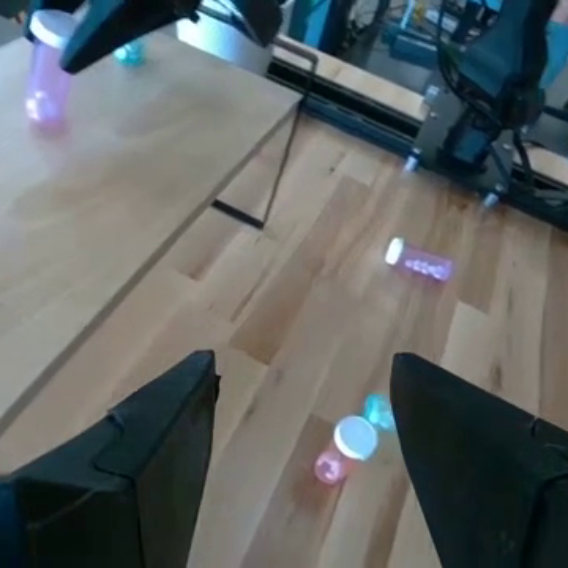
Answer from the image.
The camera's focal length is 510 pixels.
Query: Move the jaws to point at the pink bottle seen at (44, 76): how far each way in metres? Use signs: + is right and down.
Result: (-0.14, -0.07)
Query: how far do I still have to push forward to be even with the pink bottle seen at (44, 76)
In metres, please.
Result: 0.23
